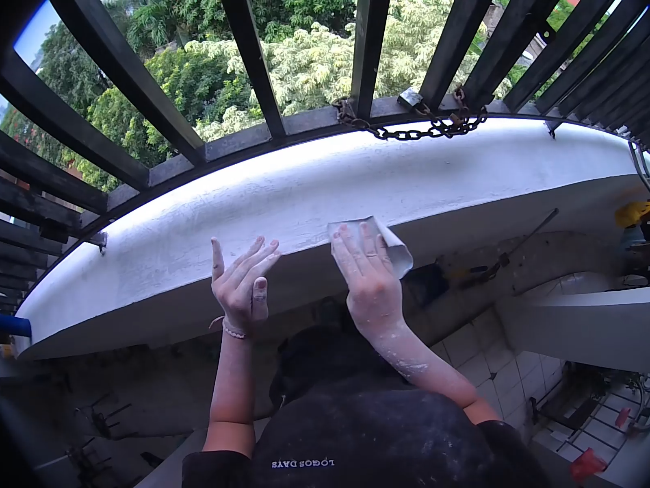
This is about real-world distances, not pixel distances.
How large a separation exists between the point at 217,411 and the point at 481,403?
1.421ft

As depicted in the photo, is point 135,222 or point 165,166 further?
point 135,222

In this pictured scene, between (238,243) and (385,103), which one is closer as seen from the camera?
(385,103)

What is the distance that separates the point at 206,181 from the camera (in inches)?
16.24

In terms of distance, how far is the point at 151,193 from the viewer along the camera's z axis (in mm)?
322

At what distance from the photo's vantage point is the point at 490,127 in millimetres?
408

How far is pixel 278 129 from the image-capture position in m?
0.287

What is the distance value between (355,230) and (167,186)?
302 mm

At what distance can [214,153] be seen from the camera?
0.308 meters

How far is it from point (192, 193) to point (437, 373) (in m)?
0.510

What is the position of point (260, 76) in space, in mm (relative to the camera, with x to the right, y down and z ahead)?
(-66, -162, 198)

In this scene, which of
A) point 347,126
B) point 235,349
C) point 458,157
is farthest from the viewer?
point 458,157

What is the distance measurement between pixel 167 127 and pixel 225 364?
0.345 meters

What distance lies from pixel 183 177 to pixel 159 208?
0.465 feet

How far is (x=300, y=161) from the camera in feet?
1.330

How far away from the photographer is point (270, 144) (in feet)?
1.037

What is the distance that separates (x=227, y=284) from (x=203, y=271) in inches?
3.77

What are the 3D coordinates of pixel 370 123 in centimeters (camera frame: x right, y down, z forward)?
(6.1, -16.8, 31.6)

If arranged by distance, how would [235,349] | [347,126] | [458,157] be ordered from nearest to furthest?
1. [347,126]
2. [235,349]
3. [458,157]

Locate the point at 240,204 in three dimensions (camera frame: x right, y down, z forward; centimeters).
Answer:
(-14.1, -6.4, 39.6)

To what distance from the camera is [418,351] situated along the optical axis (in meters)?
0.319

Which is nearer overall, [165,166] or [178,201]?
[165,166]

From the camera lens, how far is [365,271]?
32.2 cm
